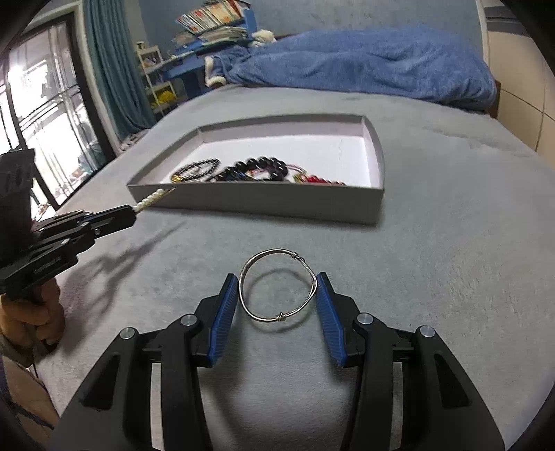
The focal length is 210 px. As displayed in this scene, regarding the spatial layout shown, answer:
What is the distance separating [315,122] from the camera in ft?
0.955

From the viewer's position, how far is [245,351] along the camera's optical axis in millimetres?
109

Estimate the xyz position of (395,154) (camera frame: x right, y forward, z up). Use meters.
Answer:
(0.166, 0.248, 0.101)

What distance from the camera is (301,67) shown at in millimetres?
760

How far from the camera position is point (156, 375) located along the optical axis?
0.314 feet

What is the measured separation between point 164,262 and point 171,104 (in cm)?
235.5

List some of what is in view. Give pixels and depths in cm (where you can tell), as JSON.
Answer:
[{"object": "tray", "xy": [260, 205], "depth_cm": 18.5}, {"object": "silver wire bangle", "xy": [278, 284]}]

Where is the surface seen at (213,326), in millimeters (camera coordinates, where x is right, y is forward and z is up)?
(-24, 74, -38)

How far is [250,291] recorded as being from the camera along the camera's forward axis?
0.457ft

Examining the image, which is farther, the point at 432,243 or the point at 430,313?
the point at 432,243

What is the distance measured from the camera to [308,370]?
9.6 cm

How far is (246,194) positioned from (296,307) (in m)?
0.101

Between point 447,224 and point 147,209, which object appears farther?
point 147,209

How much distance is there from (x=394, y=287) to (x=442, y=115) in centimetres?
62.4

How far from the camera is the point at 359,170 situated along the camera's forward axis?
0.222 metres

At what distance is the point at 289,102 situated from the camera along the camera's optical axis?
1.783 ft

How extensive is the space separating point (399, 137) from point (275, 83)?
76.9cm

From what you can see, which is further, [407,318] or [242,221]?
[242,221]
